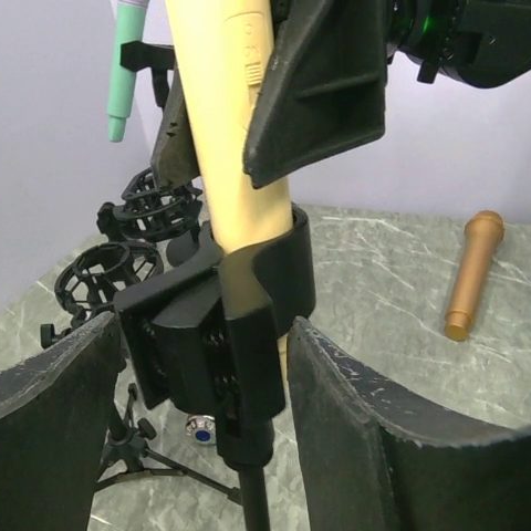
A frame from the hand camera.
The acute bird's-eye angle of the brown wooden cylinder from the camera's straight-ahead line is 34°.
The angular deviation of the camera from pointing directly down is 54°.
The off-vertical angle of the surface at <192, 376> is 11°.
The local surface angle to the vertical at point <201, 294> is 81°.
